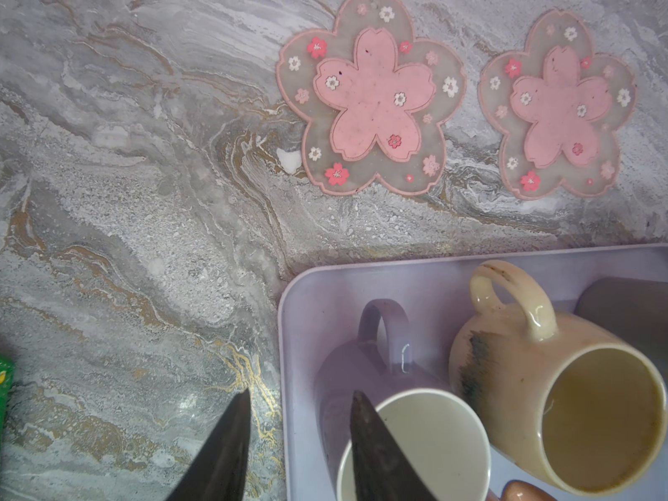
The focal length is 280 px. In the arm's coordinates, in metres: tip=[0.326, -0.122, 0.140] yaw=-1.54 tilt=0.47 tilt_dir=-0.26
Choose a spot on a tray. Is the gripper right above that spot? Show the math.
Tray: at (294, 330)
Spot straight below the gripper: (274, 311)
Gap right in the image: about 0.016 m
Gap up in the image: about -0.014 m
Image right, in the arm's axes = (cos(yaw), sin(yaw)) = (cos(-1.54), sin(-1.54)) = (0.031, -1.000)
Image up, in the arm's axes = (-sin(yaw), cos(yaw)) = (1.000, 0.031)
Move = gap right * image right + gap up * image up = 0.016 * (0.031, -1.000) + (-0.014) * (1.000, 0.031) = (-0.014, -0.016) m
Goal = tip + move = (0.326, -0.122) + (-0.014, -0.016) = (0.312, -0.138) m
Length of the move = sqrt((-0.014)^2 + (-0.016)^2) = 0.021 m
Lined up (within 0.02 m)? 0.021 >= 0.02, so no
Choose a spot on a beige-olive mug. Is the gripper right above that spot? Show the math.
Beige-olive mug: at (561, 403)
Spot straight below the gripper: (274, 311)
Gap right in the image: about 0.202 m
Gap up in the image: about -0.058 m
Image right, in the arm's axes = (cos(yaw), sin(yaw)) = (cos(-1.54), sin(-1.54)) = (0.031, -1.000)
Image up, in the arm's axes = (-sin(yaw), cos(yaw)) = (1.000, 0.031)
Move = gap right * image right + gap up * image up = 0.202 * (0.031, -1.000) + (-0.058) * (1.000, 0.031) = (-0.052, -0.204) m
Goal = tip + move = (0.326, -0.122) + (-0.052, -0.204) = (0.274, -0.326) m
Length of the move = sqrt((-0.052)^2 + (-0.204)^2) = 0.211 m
Lined up (within 0.02 m)? 0.211 >= 0.02, so no
